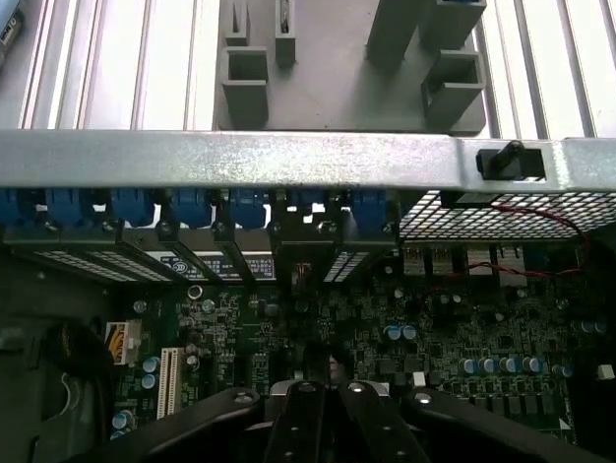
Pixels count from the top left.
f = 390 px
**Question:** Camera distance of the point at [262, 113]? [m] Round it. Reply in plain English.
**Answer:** The point at [262, 113] lies at roughly 0.28 meters from the camera.

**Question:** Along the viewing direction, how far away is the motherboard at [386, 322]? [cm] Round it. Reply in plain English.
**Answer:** Measured from the camera, the motherboard at [386, 322] is 24 centimeters away.

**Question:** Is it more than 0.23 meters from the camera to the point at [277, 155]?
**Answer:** no

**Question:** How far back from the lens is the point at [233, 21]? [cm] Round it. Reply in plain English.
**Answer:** From where the picture was taken, the point at [233, 21] is about 29 centimeters away.

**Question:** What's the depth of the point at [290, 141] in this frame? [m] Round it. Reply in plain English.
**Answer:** The range from the camera to the point at [290, 141] is 0.11 meters.

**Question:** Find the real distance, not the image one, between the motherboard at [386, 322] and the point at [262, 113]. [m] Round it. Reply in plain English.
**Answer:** The straight-line distance between the motherboard at [386, 322] and the point at [262, 113] is 0.17 meters.

